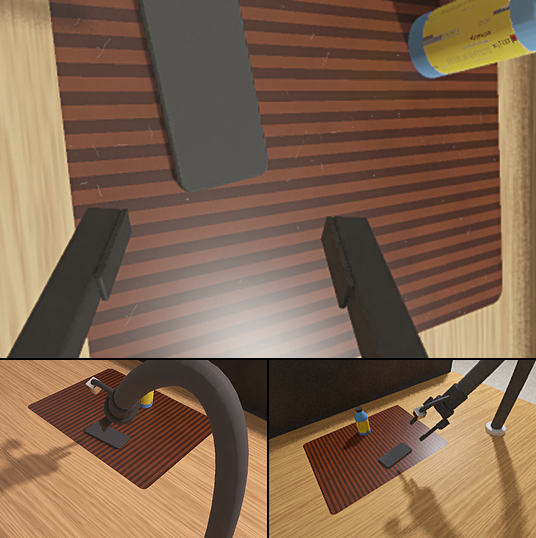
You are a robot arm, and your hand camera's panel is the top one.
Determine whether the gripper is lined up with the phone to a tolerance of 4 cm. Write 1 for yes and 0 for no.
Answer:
1
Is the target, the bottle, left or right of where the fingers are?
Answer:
right
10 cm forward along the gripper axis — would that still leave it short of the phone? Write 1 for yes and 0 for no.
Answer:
1
